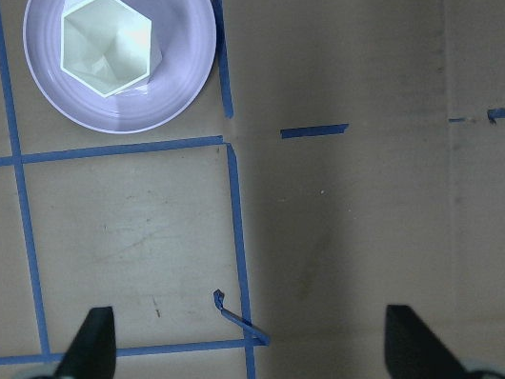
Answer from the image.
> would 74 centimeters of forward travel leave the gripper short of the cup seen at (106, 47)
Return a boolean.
false
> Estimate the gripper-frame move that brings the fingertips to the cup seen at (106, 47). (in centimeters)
13.0 left, 13.5 up, 32.0 forward
